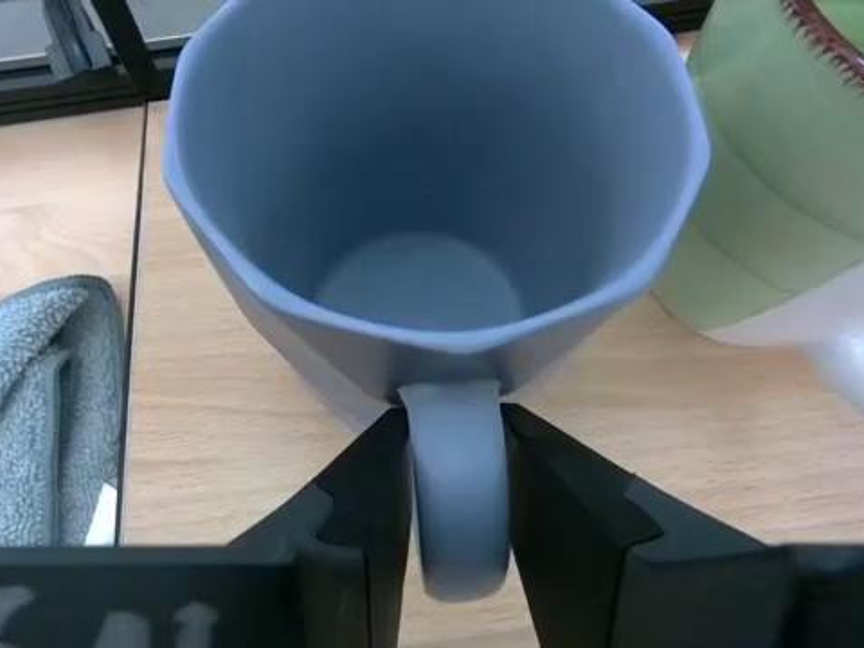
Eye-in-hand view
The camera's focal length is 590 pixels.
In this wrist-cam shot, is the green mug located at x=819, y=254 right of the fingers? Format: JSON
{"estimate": true}
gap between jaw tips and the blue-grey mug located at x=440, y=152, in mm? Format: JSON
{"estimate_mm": 73}
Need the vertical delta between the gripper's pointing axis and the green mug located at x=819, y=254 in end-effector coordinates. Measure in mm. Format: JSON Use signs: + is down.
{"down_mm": -30}
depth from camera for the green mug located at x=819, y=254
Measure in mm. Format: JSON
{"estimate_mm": 116}
